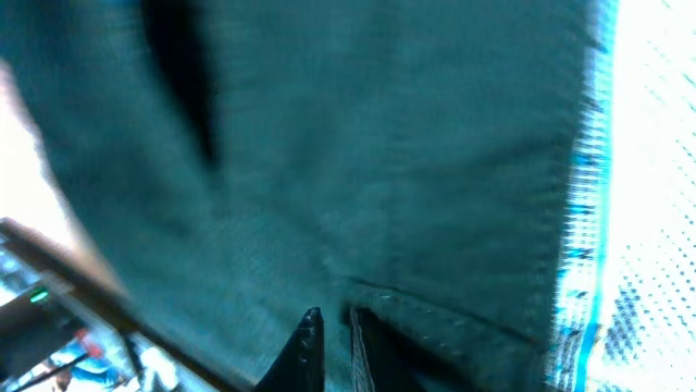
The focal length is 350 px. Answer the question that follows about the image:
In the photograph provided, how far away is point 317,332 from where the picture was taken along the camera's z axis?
7.8cm

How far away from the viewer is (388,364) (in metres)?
0.063

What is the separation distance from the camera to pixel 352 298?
0.099 m

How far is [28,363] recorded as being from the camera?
267 mm

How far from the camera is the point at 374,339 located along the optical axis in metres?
0.072
